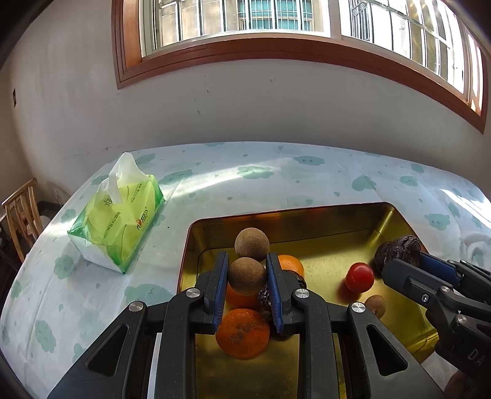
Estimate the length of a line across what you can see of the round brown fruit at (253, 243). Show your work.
Real size ~ 2.3 cm
Edge pixels: (235, 240), (269, 247)
Size in pixels = sqrt((269 - 235)**2 + (247 - 240)**2) = 35 px
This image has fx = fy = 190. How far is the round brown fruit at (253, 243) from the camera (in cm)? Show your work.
Depth = focal length * real size / size in pixels = 190 * 2.3 / 35 = 12.5 cm
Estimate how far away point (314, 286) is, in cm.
16.9
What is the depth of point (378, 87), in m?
0.362
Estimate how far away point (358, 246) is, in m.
0.199
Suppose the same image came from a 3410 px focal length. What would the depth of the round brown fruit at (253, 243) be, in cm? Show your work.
Depth = focal length * real size / size in pixels = 3410 * 2.3 / 35 = 224.1 cm
